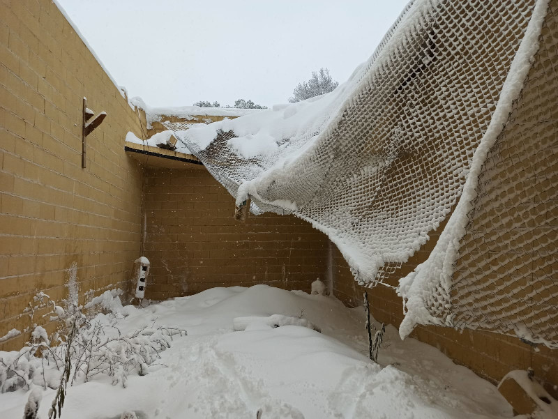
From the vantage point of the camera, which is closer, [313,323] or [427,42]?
[427,42]

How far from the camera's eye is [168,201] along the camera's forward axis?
5.30 m

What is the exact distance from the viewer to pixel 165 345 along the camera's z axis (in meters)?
2.72

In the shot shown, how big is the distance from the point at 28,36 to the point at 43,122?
49 centimetres

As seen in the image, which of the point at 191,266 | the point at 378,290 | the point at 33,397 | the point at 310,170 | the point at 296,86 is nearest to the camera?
the point at 33,397

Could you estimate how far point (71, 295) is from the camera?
2934mm

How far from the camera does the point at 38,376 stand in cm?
184

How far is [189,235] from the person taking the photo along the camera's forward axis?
5.30 metres

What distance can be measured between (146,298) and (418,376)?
3701 millimetres

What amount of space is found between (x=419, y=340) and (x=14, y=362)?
2712mm

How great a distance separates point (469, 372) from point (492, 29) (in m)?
2.09

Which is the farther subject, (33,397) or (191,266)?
(191,266)

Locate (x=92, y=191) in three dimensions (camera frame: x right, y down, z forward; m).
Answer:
(-1.57, -0.15, 3.36)

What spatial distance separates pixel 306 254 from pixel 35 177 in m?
3.72

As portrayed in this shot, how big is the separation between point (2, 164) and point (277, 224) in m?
3.74

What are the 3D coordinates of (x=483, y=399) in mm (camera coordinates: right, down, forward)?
(1073, 997, 2104)

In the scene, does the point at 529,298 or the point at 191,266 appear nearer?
the point at 529,298

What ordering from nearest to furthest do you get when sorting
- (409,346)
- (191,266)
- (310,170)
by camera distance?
(310,170)
(409,346)
(191,266)

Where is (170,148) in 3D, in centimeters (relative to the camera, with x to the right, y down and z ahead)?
(-122, -68, 449)

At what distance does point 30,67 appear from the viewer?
2.33 meters

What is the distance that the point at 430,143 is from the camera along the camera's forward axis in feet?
5.28

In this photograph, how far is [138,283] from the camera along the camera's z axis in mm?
4559

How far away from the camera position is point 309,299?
4652mm
